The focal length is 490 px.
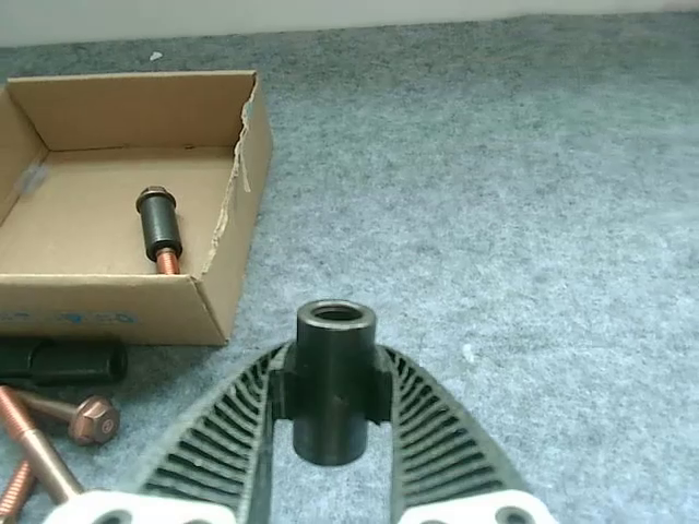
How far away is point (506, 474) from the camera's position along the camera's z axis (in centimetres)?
8.0

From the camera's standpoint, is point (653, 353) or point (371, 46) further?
point (371, 46)

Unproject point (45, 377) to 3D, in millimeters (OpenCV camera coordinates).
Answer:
(-137, 50, 214)

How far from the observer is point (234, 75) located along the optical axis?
0.28m

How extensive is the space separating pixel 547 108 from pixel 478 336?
0.18 meters

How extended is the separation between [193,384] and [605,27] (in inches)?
15.55

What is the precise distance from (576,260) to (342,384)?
184 mm

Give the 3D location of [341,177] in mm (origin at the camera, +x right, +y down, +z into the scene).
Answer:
(-13, -52, 299)

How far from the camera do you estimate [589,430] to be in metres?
0.20

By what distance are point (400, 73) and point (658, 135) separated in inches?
6.96

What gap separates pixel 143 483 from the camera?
0.07 meters

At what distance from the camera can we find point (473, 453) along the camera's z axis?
84mm

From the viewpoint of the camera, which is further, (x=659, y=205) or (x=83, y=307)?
(x=659, y=205)

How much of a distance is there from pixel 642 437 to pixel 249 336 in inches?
6.76

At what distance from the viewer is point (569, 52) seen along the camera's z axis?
36.9 centimetres

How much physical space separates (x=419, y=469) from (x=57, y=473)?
168 mm

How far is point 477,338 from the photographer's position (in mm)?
226

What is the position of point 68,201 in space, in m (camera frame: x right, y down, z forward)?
(-0.176, -0.036, 0.296)

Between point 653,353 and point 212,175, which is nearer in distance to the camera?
point 653,353

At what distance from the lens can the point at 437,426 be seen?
0.09 m

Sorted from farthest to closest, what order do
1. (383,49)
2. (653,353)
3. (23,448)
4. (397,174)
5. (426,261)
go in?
(383,49)
(397,174)
(426,261)
(653,353)
(23,448)

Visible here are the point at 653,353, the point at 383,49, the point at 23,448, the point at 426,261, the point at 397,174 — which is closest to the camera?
the point at 23,448

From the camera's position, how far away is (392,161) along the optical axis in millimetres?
306
